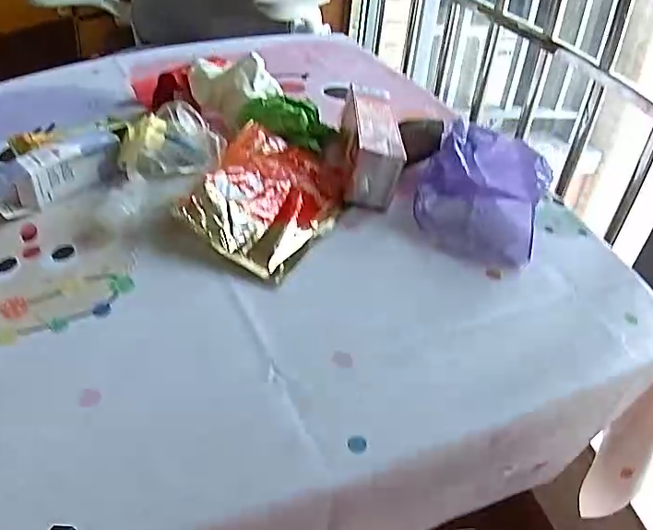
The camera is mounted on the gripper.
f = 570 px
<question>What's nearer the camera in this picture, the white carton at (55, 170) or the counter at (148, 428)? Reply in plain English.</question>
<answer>That would be the counter.</answer>
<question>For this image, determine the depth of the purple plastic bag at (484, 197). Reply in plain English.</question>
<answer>Somewhere near 43.2 cm.</answer>
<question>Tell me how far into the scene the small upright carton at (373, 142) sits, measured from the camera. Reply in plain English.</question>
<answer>Approximately 45.2 cm.</answer>
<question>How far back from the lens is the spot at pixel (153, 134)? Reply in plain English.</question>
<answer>About 46.2 cm.</answer>
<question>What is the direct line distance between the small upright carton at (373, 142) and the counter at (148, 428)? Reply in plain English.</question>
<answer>Estimated: 28.2 cm.</answer>
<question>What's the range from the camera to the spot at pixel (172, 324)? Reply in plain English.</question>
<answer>About 35.2 cm.</answer>
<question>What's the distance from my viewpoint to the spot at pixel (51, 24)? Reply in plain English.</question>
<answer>About 125.1 cm.</answer>
